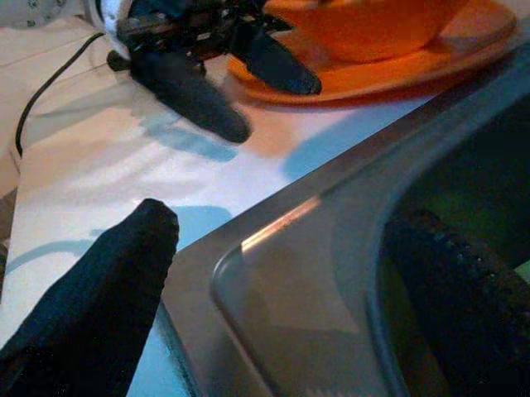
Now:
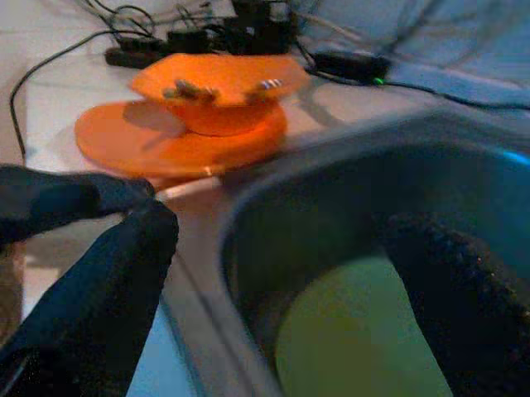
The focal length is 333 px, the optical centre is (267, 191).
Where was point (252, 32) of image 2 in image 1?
out of view
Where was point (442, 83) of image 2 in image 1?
out of view
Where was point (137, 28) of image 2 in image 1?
hidden
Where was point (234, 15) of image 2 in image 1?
out of view
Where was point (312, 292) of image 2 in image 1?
hidden
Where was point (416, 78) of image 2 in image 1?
out of view
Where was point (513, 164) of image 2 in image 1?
out of view
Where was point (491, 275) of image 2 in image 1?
on the gripper
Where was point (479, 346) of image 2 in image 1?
on the gripper
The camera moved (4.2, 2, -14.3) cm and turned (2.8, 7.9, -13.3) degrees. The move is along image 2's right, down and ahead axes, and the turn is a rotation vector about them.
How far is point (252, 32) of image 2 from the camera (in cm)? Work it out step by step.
Match in image 1: out of view, so can't triangulate
Estimated depth ≈ 71.0 cm
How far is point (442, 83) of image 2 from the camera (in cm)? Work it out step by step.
Match in image 1: out of view, so can't triangulate
Estimated depth ≈ 49.4 cm
